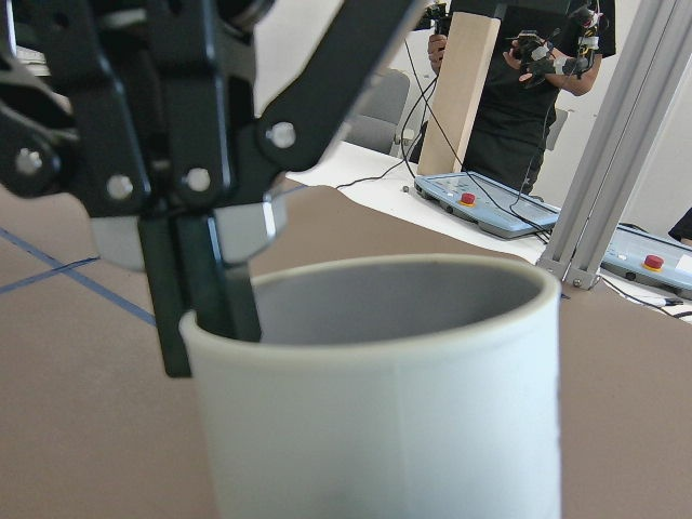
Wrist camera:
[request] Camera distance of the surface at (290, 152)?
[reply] About 11.6 centimetres from the camera.
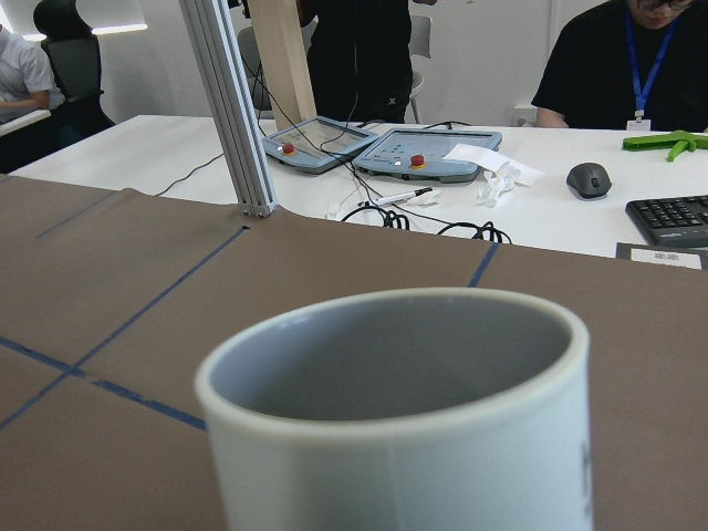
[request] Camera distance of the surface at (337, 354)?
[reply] About 14.2 centimetres from the camera.
